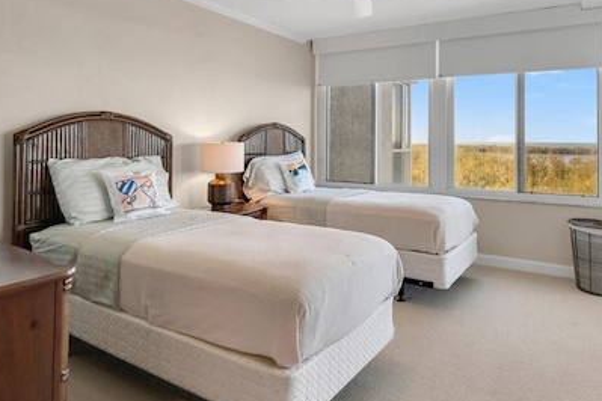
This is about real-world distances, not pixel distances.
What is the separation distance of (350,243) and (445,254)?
133cm

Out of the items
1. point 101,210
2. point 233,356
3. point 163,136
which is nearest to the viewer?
point 233,356

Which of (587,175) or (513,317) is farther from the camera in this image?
(587,175)

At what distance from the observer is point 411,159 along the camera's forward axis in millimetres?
4762

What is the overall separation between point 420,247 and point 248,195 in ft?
6.10

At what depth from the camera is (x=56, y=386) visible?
3.88ft

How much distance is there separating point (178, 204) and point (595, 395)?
3.23m

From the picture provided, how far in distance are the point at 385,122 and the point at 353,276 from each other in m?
3.44

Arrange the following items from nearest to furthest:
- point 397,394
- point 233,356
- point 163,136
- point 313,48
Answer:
point 233,356 → point 397,394 → point 163,136 → point 313,48

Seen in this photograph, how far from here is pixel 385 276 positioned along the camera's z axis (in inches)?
86.3

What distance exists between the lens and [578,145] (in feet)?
12.0

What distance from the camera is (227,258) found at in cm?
189

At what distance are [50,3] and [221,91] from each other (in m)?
1.55

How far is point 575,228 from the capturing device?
11.0 feet

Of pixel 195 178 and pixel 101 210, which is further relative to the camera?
pixel 195 178

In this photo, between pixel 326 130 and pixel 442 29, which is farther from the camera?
pixel 326 130

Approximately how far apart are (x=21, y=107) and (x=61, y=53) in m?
0.45

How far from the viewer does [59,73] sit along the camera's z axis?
2.91m

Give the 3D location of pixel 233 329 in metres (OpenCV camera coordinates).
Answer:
(-0.26, 0.50, 1.74)

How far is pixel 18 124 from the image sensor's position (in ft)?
9.08

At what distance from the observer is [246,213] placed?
364 cm

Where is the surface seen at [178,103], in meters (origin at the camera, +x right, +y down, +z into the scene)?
(-1.06, -0.88, 3.68)

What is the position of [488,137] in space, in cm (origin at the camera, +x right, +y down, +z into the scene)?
(199, -66, 412)
